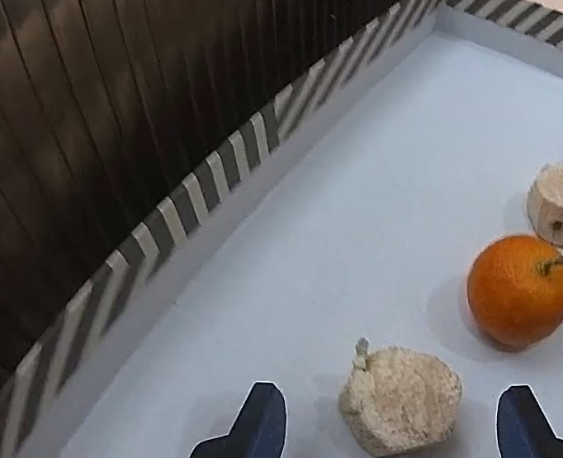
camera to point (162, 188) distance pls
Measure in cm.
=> 36.4 centimeters from the camera.
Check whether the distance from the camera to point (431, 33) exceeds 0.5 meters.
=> no
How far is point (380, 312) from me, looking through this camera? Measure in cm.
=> Around 15.6 centimeters.
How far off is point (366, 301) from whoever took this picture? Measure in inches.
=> 6.2 inches or so.
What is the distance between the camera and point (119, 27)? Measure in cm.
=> Approximately 27.1 centimeters.
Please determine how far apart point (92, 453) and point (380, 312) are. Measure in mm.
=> The distance is about 101 millimeters.
